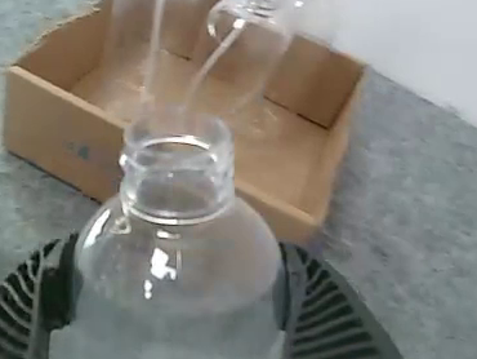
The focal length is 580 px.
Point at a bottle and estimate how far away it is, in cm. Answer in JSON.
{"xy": [179, 302], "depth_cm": 10.4}
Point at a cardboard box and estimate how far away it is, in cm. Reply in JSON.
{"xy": [62, 125], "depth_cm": 27.3}
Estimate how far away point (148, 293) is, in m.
0.105
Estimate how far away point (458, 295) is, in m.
0.317
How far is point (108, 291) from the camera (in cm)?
10.8
